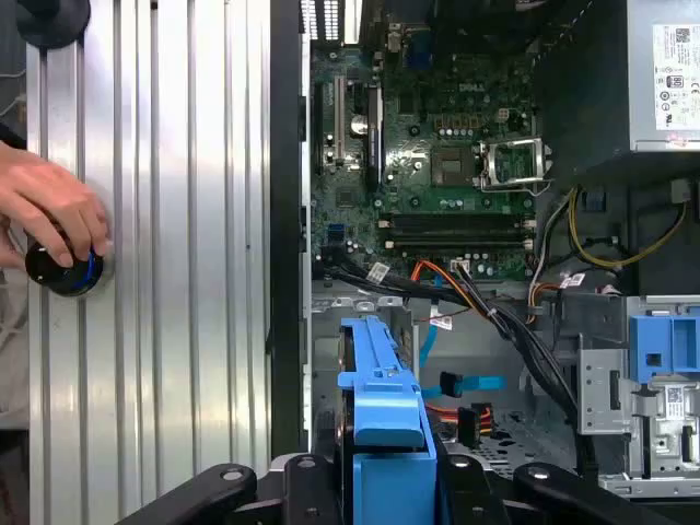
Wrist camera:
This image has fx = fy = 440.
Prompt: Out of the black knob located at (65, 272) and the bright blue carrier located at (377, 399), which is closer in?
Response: The bright blue carrier

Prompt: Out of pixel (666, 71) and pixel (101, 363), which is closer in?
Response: Pixel (666, 71)

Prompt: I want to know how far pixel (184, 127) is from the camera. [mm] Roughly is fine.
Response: 466 mm

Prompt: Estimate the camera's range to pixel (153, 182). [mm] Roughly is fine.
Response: 468 mm

